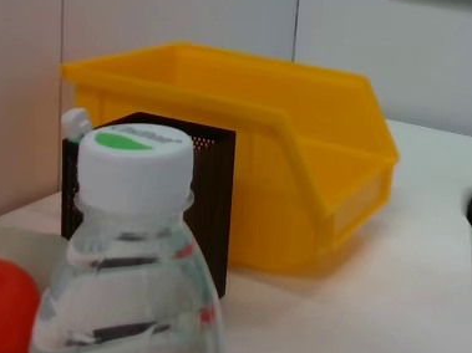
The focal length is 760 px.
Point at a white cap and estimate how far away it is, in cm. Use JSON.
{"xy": [133, 165], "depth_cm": 20.9}
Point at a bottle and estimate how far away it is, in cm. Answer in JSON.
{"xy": [131, 298], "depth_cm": 21.8}
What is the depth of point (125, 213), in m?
0.212
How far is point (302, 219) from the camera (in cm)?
49.5
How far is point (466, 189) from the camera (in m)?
0.720
